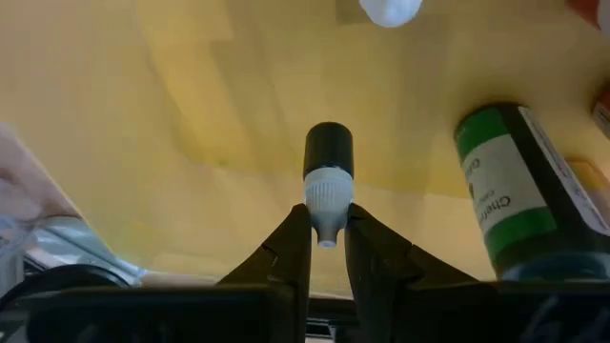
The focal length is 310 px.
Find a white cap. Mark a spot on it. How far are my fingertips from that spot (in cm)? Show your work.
Where the fingertips would meet: at (333, 222), depth ≈ 10.9 cm
White cap: at (329, 181), depth ≈ 10.1 cm
Ahead = object depth − fingertip depth = 10.1 − 10.9 = -0.8 cm
Right of the fingertips ≈ -0.2 cm
Down from the fingertips ≈ -1.5 cm
Total distance = √(ahead² + right² + down²) = √((-0.8)² + (-0.2)² + (-1.5)²) = 1.7 cm
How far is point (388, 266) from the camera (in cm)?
6.8
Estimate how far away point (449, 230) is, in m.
0.211
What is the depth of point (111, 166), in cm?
14.0
